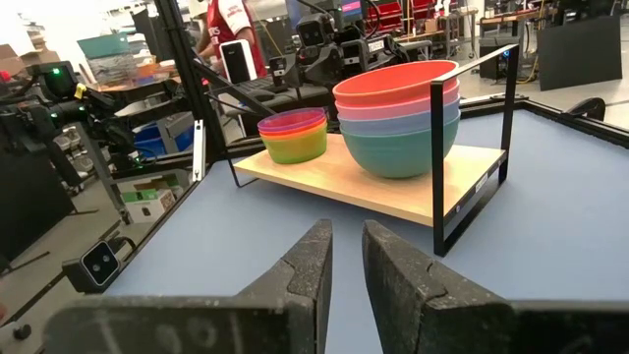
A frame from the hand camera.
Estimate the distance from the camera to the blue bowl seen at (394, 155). ~14 inches
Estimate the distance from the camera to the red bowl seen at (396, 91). ~13 inches
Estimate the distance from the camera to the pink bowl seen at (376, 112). ~13 inches
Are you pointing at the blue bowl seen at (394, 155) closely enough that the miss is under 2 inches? No
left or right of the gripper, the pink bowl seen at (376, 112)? Right
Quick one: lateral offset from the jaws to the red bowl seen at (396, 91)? Right by 3 inches
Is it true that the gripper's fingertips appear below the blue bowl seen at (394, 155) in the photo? Yes
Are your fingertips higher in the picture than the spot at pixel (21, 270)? Yes
